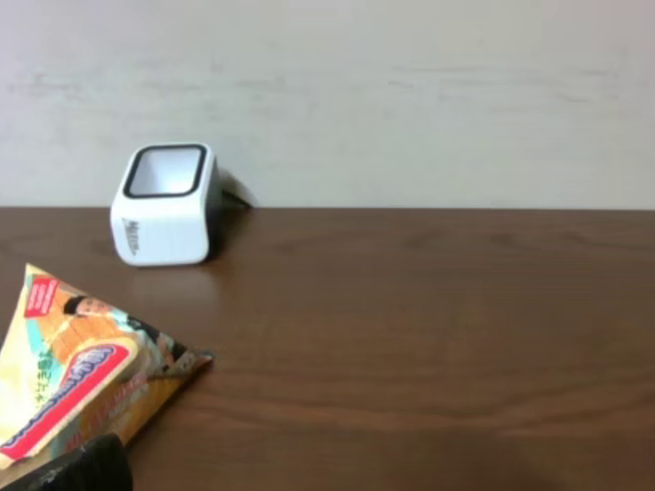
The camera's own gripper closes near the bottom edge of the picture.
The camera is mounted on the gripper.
the cream snack packet located at (91, 368) left/right from fingers:
left: 16 cm
remaining stroke from the gripper tips to the cream snack packet located at (91, 368):
16 cm
